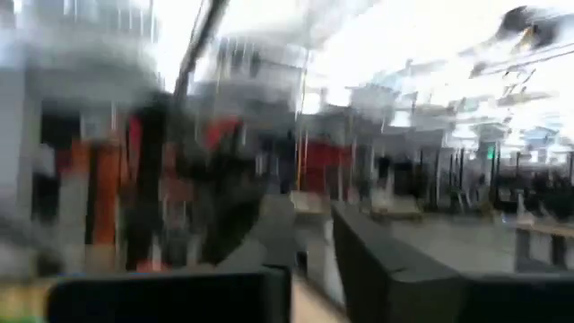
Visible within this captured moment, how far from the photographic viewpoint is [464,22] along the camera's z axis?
10.618 ft

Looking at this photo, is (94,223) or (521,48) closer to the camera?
(94,223)

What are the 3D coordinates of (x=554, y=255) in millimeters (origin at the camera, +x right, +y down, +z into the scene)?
(2158, 744, 2319)

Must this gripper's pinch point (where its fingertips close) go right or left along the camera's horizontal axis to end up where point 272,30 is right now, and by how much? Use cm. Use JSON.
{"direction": "left", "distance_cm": 20.7}

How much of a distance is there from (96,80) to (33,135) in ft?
2.90

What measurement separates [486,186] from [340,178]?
8.202ft

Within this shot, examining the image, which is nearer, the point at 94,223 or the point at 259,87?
the point at 94,223

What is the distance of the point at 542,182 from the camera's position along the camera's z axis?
4705 millimetres

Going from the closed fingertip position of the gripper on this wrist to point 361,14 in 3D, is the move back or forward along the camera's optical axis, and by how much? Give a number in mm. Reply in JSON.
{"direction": "forward", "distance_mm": 3151}

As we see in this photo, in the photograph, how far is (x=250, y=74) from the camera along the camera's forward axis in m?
4.09

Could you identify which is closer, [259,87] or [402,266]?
[402,266]

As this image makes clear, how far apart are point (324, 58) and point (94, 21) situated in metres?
2.75

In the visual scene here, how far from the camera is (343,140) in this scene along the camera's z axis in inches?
181.41

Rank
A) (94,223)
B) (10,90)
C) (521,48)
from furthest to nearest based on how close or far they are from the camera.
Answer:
1. (521,48)
2. (10,90)
3. (94,223)

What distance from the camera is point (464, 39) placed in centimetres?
342.3

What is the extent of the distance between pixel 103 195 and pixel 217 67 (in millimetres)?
2346

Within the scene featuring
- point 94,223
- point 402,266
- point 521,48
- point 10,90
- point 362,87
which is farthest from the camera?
point 362,87

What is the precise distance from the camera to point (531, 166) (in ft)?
15.46

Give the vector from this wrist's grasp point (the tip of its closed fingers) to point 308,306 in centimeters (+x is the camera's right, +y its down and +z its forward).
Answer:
(3.3, 28.3, 49.8)

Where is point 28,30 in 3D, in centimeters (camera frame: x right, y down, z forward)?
(-277.9, -141.5, 306.6)

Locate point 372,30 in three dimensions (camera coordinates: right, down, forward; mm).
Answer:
(1006, -1585, 3425)

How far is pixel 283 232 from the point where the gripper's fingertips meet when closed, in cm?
3.4

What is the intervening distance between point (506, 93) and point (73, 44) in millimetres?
5576

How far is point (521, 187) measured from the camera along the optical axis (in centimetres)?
473.8

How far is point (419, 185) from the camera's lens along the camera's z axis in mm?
4815

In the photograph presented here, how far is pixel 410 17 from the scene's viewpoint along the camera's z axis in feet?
10.61

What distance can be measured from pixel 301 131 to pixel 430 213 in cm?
261.4
